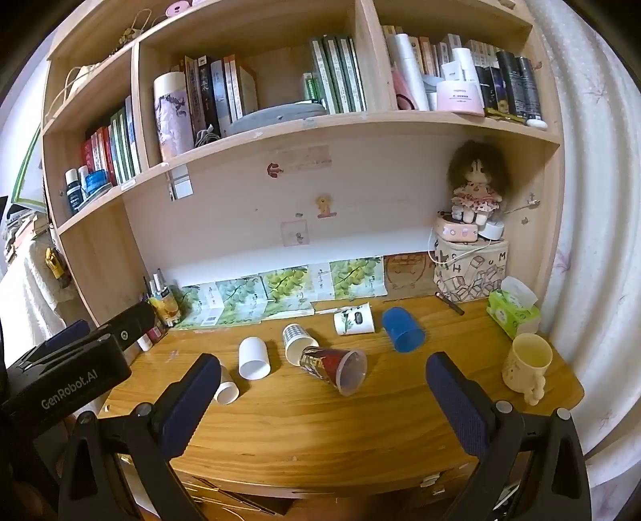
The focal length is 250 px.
How much distance separates the camera from the surface at <119, 261>?
[1] 202.5 cm
[2] 107.4 cm
[3] 56.9 cm
[4] 30.2 cm
3
How much distance separates the camera from the yellow mug near <525, 365>?
[1] 29.9 cm
[2] 10.4 cm
[3] 17.6 cm
1
How much distance separates the camera from the surface at <525, 367>?
[1] 8.9 cm
[2] 13.3 cm
[3] 19.9 cm
[4] 29.9 cm
4
How much distance separates the camera from the surface at <390, 453>?
[1] 49.2 cm
[2] 30.9 cm
[3] 78.1 cm
2
How much distance separates the camera from the surface at <494, 326>?
[1] 10.8 cm
[2] 49.5 cm
[3] 17.9 cm
[4] 29.8 cm
2
How much distance separates the camera from the surface at <424, 108>?
[1] 7.9 cm
[2] 29.7 cm
[3] 15.3 cm
2
Depth estimate for the surface at <371, 466>, please.
[1] 14.8 cm
[2] 29.5 cm
2
